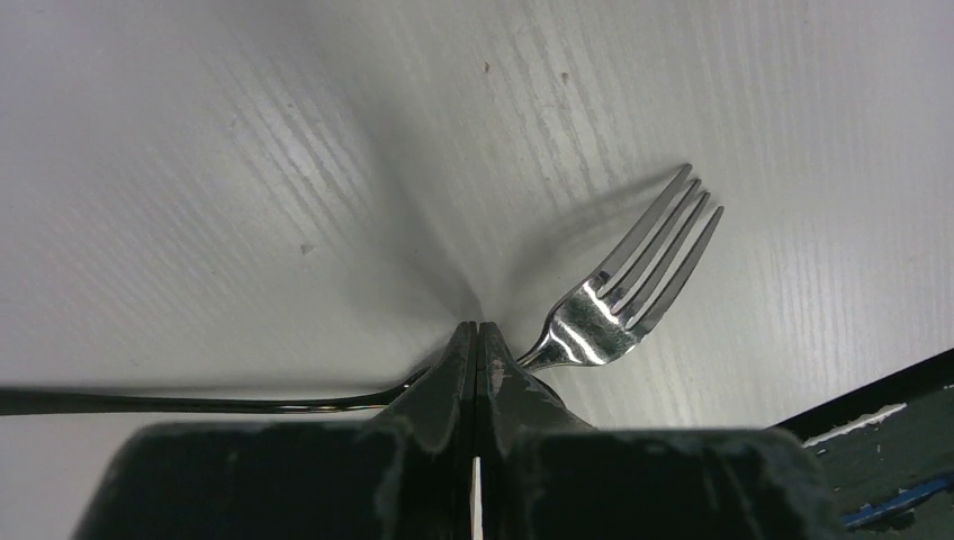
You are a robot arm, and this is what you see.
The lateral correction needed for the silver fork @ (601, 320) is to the right.
